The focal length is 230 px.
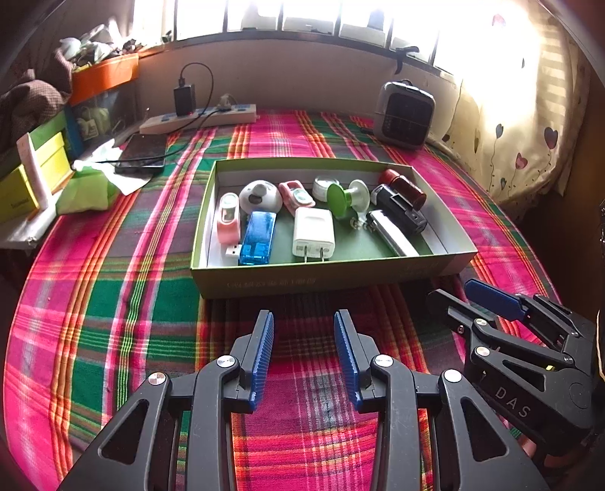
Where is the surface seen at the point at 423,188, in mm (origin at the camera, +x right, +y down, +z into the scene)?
(147, -83, 246)

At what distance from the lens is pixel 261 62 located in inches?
16.42

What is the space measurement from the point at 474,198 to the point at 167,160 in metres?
0.51

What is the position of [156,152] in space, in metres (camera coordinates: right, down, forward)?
(-0.221, -0.160, 0.278)

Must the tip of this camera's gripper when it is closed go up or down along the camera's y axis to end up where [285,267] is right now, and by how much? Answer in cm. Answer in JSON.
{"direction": "up", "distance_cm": 2.9}

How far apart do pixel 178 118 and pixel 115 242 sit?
0.33 meters

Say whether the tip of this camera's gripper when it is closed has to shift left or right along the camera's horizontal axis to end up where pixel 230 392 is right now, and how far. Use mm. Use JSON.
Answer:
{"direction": "left", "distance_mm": 24}

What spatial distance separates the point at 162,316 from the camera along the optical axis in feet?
0.47

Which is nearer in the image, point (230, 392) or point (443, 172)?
point (230, 392)

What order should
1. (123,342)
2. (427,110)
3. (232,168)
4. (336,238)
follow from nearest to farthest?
(123,342) < (336,238) < (232,168) < (427,110)

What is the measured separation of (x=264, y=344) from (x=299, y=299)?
3.03 inches

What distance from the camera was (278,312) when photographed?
15.9cm

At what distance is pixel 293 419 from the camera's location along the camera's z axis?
0.371ft

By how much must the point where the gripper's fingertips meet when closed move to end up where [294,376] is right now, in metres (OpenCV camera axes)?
(-0.004, 0.039, 0.000)

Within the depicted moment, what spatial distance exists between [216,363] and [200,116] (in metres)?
0.46

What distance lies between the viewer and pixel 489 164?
44.1cm

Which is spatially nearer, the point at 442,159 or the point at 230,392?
the point at 230,392

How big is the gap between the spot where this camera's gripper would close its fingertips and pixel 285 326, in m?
0.03

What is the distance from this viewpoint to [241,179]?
0.24 metres

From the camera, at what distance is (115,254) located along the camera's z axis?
17.1cm

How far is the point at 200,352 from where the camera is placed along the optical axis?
0.434 feet

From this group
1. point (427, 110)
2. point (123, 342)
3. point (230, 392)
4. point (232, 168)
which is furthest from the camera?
point (427, 110)

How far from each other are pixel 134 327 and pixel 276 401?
115mm

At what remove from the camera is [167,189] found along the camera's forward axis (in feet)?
0.79

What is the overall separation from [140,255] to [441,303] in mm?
243

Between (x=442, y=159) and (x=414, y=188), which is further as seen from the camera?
(x=442, y=159)

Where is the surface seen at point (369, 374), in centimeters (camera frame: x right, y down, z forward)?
(2.4, 4.1, 7.2)
